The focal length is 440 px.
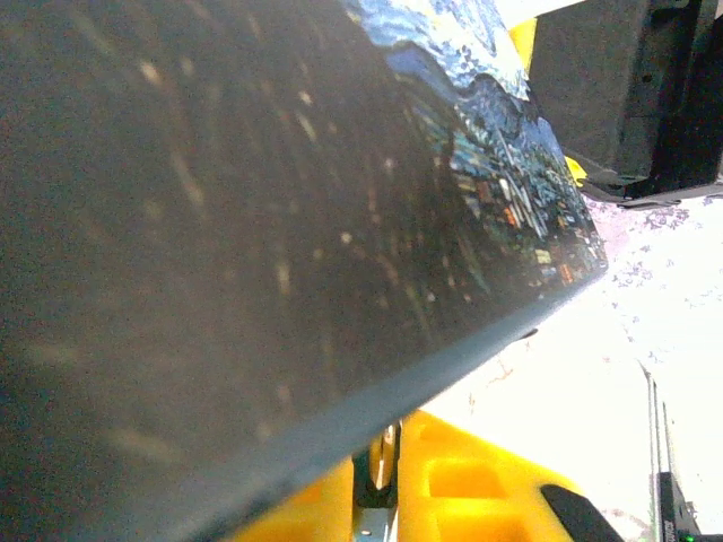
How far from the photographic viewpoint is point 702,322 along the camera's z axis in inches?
21.33

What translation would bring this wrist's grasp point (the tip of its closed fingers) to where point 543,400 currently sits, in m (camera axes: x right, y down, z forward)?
(0.106, 0.041, 0.165)

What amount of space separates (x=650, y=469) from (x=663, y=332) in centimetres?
21.9

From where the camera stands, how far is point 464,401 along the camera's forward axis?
0.606ft

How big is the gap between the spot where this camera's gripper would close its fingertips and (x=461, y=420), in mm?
96

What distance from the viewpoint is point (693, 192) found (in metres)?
0.14

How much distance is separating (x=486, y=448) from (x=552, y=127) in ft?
0.35

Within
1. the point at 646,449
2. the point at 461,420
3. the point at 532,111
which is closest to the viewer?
the point at 532,111

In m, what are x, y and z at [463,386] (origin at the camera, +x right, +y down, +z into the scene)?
(0.045, 0.049, 0.189)

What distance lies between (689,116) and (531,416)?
0.16 m

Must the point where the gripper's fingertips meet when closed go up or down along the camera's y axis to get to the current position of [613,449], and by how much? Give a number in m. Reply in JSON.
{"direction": "down", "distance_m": 0.103}

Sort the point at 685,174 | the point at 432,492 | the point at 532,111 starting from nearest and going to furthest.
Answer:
the point at 432,492, the point at 532,111, the point at 685,174

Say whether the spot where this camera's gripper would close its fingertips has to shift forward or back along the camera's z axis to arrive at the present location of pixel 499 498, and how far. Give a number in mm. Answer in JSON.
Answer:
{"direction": "back", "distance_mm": 34}

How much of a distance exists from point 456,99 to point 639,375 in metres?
0.63

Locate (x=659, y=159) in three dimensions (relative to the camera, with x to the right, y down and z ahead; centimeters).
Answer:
(9.9, -3.7, 14.4)

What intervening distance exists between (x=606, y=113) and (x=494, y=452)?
0.357ft

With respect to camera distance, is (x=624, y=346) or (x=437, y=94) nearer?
(x=437, y=94)

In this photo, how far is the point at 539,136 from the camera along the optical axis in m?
0.11

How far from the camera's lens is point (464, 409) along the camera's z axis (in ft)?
0.60

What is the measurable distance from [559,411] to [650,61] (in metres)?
0.21

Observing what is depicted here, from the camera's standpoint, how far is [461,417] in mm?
177

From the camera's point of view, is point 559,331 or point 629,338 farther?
point 629,338

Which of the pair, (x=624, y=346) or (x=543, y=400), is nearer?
(x=543, y=400)

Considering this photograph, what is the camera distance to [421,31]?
77mm

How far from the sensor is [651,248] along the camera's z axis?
557 millimetres

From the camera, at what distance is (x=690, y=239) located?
534 millimetres

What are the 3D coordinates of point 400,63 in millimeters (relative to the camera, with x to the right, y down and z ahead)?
(7, -34, 73)
